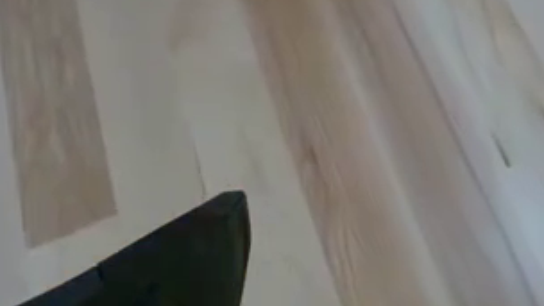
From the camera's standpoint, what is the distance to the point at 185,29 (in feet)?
1.065

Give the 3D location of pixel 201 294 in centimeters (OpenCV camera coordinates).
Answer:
(-1.0, 2.0, 8.6)

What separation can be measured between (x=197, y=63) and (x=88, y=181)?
0.080 m

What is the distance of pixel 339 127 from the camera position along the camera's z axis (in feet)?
0.931

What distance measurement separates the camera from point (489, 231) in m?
0.249

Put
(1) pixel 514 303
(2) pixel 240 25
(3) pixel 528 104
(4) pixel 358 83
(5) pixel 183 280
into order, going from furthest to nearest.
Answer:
1. (2) pixel 240 25
2. (4) pixel 358 83
3. (3) pixel 528 104
4. (1) pixel 514 303
5. (5) pixel 183 280

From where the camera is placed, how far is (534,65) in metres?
0.268

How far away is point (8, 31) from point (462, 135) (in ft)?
0.857

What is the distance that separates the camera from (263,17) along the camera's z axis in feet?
1.035

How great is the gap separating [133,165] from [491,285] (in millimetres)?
181

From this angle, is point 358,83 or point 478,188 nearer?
point 478,188

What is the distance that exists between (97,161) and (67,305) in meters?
0.249

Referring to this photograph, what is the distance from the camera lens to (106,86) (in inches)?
12.76

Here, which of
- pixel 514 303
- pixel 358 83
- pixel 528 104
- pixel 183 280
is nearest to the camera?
pixel 183 280

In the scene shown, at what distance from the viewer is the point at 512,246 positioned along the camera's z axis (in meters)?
0.244

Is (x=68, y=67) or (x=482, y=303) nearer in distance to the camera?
(x=482, y=303)

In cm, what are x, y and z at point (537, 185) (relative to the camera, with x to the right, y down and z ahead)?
(12.1, 1.5, 25.0)

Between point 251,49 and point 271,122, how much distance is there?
45mm

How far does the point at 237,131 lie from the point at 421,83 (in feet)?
0.313

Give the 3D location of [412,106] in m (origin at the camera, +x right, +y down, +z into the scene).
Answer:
(0.069, -0.023, 0.278)

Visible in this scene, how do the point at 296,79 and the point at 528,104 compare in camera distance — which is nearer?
the point at 528,104

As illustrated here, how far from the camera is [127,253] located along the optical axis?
0.083m

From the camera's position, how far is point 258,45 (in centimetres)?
31.0
